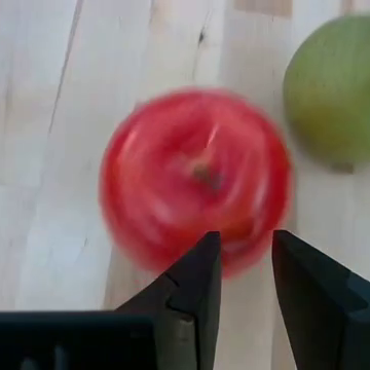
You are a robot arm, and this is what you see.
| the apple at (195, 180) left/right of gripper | left |
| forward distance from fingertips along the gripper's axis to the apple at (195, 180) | 0.02 meters |
